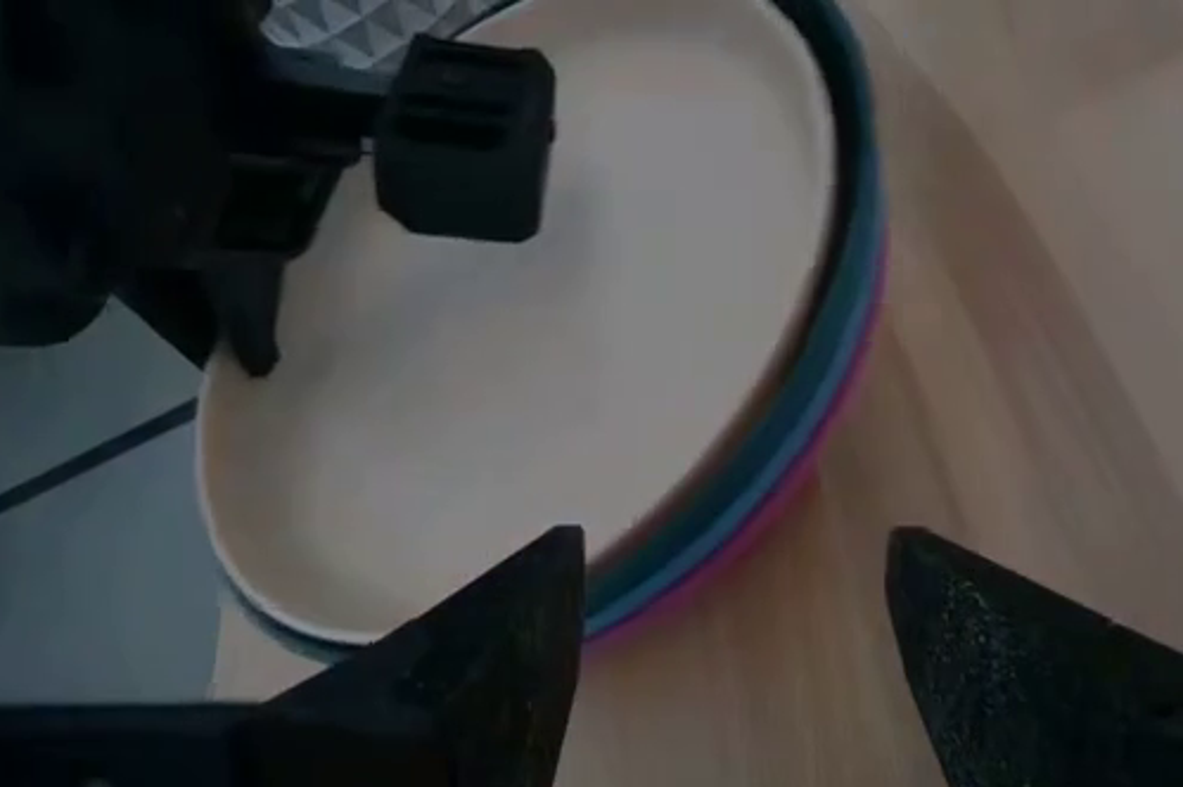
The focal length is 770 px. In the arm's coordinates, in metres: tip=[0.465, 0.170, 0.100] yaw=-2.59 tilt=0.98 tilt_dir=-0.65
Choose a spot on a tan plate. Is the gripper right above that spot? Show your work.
Tan plate: pixel (451, 330)
Spot straight below the gripper: (916, 696)
Gap right in the picture ≈ -0.097 m
Gap up in the picture ≈ 0.095 m
Picture right, in the arm's axes = (cos(yaw), sin(yaw)) = (cos(-2.59), sin(-2.59)) = (-0.852, -0.524)
Picture up, in the arm's axes = (-sin(yaw), cos(yaw)) = (0.524, -0.852)
Move = gap right * picture right + gap up * picture up = -0.097 * (-0.852, -0.524) + 0.095 * (0.524, -0.852) = (0.132, -0.030) m
Target = tip + move = (0.465, 0.170) + (0.132, -0.030) = (0.597, 0.140) m
Distance to move = sqrt(0.132^2 + (-0.030)^2) = 0.135 m
Lined up (within 0.02 m)? 0.135 >= 0.02, so no
